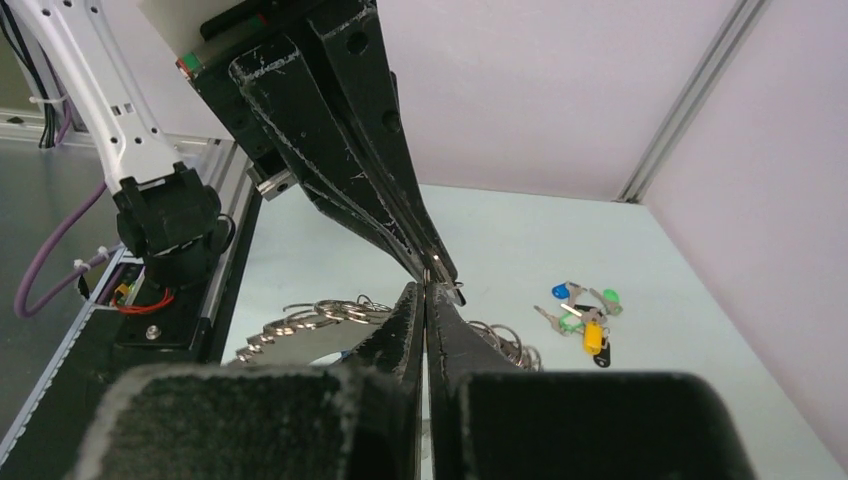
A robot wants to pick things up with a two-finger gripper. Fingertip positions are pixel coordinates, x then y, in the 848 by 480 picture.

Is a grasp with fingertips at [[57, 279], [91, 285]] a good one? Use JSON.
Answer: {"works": true}

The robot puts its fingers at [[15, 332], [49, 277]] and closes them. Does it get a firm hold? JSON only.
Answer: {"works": true}

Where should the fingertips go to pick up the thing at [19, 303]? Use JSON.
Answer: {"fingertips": [[54, 280], [93, 286]]}

